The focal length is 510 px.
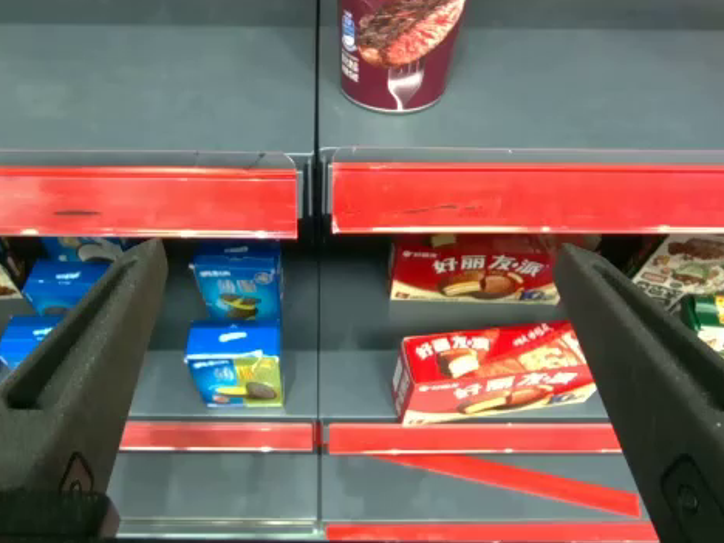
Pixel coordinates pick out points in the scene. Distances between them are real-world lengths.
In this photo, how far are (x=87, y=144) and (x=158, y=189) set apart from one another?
2.72 inches

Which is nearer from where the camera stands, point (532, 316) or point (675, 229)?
point (675, 229)

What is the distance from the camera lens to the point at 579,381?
538 millimetres

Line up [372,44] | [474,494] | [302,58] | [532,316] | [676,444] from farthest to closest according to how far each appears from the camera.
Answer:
[474,494], [532,316], [302,58], [372,44], [676,444]

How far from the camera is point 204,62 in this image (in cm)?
33.9

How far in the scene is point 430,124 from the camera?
286 mm

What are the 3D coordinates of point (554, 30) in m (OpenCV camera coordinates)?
(0.129, -0.163, 0.350)

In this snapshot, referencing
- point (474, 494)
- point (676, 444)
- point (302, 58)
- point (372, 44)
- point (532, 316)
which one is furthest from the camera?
point (474, 494)

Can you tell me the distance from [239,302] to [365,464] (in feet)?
1.34

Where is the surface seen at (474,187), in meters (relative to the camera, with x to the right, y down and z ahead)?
(0.060, -0.045, 0.279)

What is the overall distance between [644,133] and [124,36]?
13.94 inches

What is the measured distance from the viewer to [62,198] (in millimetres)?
265

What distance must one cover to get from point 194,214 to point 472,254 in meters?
0.39

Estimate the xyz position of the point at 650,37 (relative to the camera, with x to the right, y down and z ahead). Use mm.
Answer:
(191, -155, 348)

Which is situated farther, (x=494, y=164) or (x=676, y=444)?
(x=494, y=164)

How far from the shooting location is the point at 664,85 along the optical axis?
1.037 feet

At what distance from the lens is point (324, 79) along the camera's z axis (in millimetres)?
311

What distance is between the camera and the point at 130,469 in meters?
0.79

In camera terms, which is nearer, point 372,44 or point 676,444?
point 676,444

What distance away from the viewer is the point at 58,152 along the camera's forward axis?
28.9 centimetres

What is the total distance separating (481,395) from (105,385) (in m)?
0.47

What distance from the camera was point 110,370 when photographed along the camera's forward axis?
0.286 ft

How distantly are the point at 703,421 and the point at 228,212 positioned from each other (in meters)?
0.24
